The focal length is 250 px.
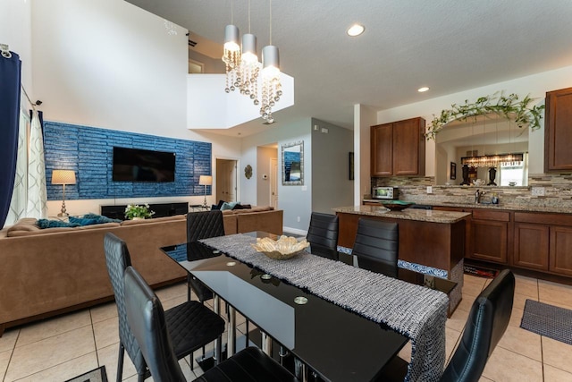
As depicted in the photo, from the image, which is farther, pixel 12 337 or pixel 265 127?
pixel 265 127

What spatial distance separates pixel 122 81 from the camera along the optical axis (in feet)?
18.8

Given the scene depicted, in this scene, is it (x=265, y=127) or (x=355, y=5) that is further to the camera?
(x=265, y=127)

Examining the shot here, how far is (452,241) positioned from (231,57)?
261 cm

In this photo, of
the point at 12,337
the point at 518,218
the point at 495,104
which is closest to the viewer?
the point at 12,337

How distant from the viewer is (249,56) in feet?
6.10

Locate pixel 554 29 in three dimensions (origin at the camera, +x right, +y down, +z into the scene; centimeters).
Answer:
(258, -154, 236)

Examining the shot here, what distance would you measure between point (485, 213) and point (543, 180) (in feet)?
3.14

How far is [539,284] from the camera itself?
9.58ft

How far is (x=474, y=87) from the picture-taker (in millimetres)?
3803

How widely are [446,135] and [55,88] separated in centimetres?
748

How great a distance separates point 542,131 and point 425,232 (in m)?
2.52

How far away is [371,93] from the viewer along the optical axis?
4016mm

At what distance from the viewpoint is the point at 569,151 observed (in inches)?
117

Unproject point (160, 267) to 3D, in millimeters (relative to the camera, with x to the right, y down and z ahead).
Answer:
(-1388, 850, 2725)

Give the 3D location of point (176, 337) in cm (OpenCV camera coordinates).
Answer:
(-56, 75, 126)

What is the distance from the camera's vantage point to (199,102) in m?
6.57

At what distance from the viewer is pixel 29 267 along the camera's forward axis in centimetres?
206

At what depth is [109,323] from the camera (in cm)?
214

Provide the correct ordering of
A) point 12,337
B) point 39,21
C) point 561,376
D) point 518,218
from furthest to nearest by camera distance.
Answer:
point 39,21 → point 518,218 → point 12,337 → point 561,376

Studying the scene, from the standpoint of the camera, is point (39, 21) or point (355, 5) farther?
point (39, 21)

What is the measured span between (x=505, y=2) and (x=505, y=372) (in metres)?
2.75

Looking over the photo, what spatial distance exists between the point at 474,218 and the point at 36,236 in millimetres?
4879
